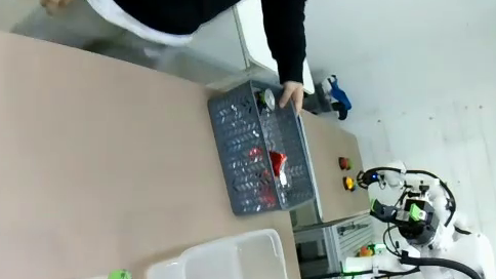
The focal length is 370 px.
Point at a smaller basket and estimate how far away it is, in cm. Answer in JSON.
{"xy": [251, 130], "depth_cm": 77.9}
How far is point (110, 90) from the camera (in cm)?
62.4
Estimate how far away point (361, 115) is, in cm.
282.8
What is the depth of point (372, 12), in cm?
232.1
